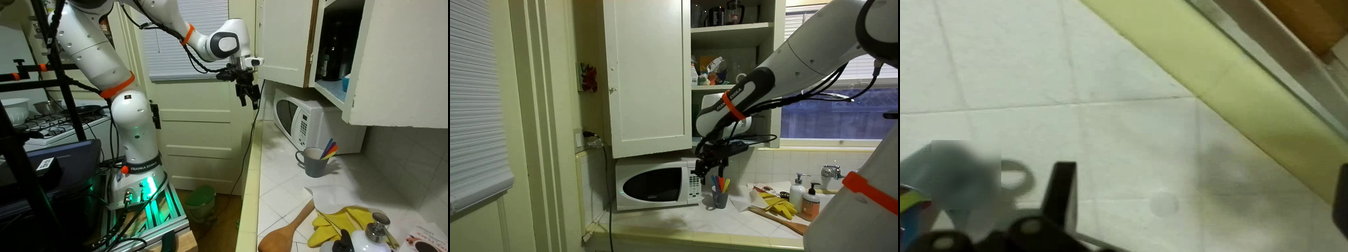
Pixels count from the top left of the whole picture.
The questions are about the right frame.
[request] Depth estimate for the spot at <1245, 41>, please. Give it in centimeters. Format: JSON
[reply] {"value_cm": 50.4}
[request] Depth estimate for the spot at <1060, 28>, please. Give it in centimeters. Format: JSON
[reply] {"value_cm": 41.2}
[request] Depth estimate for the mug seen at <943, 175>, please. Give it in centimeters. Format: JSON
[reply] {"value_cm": 42.0}
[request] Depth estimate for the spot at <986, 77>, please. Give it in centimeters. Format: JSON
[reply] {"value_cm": 43.8}
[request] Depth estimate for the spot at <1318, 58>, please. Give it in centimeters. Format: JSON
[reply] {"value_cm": 127.8}
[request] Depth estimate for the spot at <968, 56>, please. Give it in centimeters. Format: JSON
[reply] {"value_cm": 43.0}
